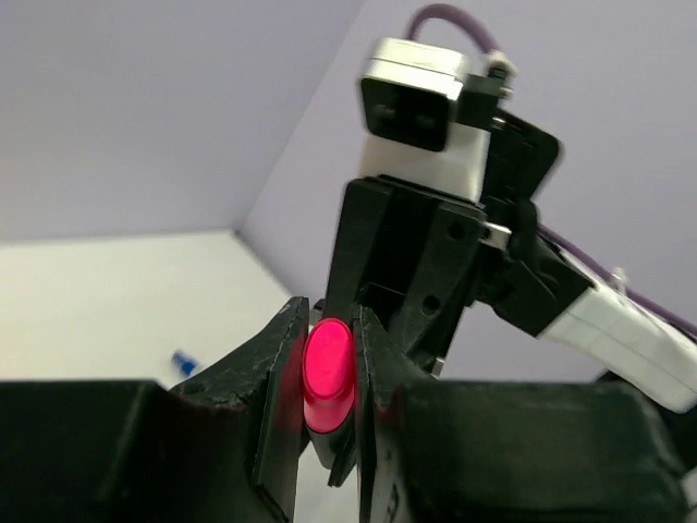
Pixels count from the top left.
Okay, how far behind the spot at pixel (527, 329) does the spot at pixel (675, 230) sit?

321 mm behind.

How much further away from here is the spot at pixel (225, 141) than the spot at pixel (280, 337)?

Roughly 725 mm.

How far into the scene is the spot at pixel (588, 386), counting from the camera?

The depth is 34 mm.

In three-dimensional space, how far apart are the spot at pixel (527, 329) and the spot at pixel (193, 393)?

It's about 263 mm.

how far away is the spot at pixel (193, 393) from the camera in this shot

Depth: 74 mm.

